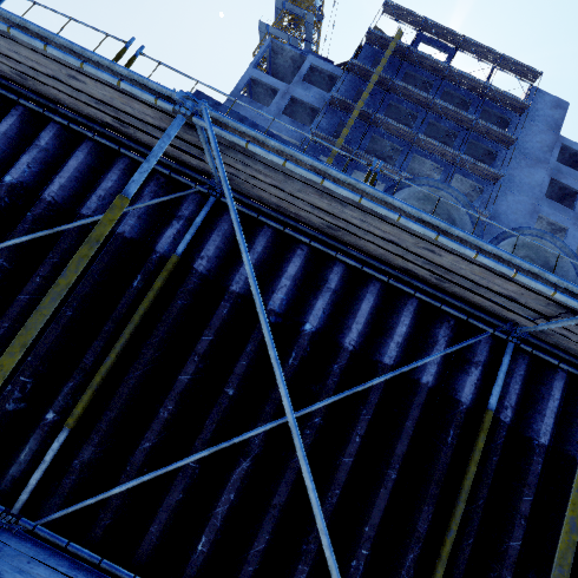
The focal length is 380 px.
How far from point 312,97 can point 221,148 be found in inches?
1299

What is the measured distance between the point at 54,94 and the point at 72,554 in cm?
492

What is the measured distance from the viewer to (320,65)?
33.5m

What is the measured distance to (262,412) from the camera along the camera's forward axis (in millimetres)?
4255

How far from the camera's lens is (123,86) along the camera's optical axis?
324 centimetres

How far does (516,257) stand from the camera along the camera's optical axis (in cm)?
294

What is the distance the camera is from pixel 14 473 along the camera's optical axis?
13.5 feet

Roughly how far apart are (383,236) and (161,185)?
2854 mm

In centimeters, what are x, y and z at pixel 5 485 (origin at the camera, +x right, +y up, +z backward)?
(-276, -192, -409)

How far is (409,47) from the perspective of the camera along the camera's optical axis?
32053 millimetres

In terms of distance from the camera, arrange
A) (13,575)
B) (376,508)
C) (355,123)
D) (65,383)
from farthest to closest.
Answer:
(355,123)
(65,383)
(376,508)
(13,575)

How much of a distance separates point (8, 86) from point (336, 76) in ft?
112

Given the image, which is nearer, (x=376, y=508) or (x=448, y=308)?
(x=376, y=508)

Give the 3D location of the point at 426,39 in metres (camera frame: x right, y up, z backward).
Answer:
(13.37, 24.20, -34.38)

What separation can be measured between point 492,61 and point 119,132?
4065cm

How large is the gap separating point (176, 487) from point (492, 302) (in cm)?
386

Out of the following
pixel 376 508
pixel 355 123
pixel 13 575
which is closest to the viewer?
pixel 13 575

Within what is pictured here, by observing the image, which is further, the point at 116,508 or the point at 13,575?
the point at 116,508

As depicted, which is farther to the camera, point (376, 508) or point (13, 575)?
point (376, 508)

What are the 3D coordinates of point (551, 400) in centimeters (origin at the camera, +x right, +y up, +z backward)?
(314, -132, -429)

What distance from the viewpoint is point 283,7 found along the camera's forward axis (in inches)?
1879

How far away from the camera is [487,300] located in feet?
13.0

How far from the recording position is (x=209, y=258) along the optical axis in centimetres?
462
